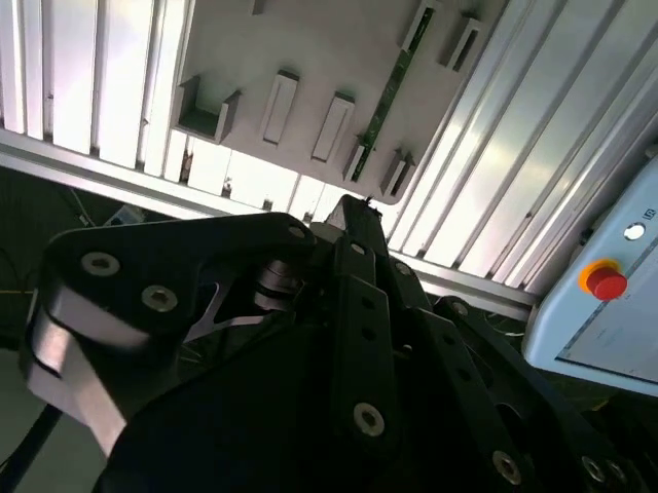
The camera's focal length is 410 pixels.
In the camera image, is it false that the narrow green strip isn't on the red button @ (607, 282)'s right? no
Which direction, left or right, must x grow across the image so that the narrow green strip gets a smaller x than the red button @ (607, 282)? right
